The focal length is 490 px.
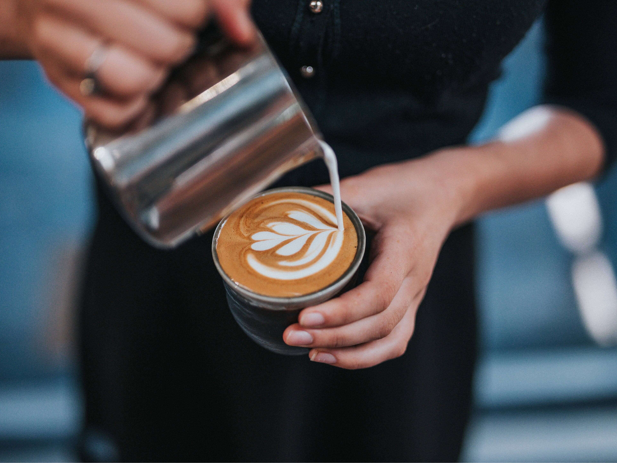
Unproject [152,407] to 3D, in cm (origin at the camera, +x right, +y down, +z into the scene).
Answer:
(-40, 46, 126)

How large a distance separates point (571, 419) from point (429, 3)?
2.20 meters

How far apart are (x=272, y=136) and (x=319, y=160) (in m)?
0.38

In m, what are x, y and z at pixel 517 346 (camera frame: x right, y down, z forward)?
(1.07, 0.59, 2.51)

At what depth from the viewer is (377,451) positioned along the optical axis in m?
1.18

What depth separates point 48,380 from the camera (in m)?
2.31

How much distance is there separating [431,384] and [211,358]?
0.53 metres

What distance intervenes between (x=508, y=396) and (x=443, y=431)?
49.6 inches

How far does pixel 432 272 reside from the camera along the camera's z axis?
3.50ft

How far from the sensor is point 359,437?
46.8 inches

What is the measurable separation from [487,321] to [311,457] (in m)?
1.61

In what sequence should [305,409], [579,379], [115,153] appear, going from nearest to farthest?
1. [115,153]
2. [305,409]
3. [579,379]

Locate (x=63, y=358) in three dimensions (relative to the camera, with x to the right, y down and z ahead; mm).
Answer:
(-1174, 609, 2336)

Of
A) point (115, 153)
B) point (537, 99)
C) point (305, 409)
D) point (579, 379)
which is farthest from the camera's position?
point (579, 379)

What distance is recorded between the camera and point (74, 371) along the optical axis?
2.33 meters

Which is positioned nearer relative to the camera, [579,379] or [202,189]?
[202,189]

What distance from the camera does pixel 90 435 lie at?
142 centimetres

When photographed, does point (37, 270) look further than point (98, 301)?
Yes

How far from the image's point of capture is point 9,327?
2379 mm

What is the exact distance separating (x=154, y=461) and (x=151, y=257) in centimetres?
61

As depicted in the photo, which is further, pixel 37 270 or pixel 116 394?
pixel 37 270

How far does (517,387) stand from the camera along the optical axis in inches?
92.5

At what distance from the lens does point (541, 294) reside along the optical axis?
8.69 feet
